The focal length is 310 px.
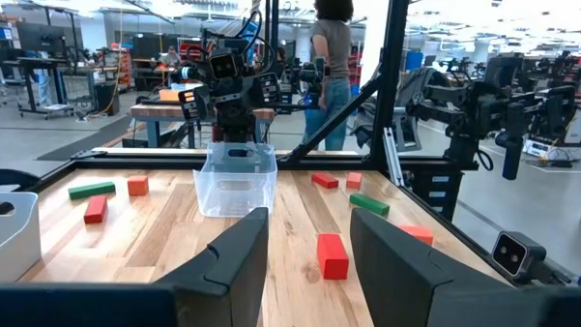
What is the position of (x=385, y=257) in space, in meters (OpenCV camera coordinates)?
(0.024, 0.024, 0.079)

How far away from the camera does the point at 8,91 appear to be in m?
5.033

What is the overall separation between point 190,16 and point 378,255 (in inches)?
196.70

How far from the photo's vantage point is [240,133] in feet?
2.228

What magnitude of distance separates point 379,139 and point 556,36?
4.787 m

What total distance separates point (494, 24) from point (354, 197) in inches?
185.34

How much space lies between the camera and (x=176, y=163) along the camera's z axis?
74.1 centimetres

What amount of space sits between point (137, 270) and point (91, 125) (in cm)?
521.6

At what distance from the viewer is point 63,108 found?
4.902 m

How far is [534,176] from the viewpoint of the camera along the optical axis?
358.8 centimetres

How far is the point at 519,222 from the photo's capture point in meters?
2.505

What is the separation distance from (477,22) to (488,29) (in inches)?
7.10

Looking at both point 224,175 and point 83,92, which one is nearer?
point 224,175

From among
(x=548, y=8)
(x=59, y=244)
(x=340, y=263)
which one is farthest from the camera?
(x=548, y=8)

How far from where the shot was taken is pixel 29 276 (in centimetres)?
35.7

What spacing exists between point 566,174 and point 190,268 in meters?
4.903

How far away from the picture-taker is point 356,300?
0.347 metres

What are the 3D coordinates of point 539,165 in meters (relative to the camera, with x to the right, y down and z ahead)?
(3.146, 0.031, 3.950)

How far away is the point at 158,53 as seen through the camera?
4499mm

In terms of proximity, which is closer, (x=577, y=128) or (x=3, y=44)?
(x=577, y=128)

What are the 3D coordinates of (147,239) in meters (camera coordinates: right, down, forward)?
(-0.207, 0.110, 0.446)

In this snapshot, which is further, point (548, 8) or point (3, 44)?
point (3, 44)

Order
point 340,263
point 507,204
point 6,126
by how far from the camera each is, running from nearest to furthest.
point 340,263 → point 507,204 → point 6,126
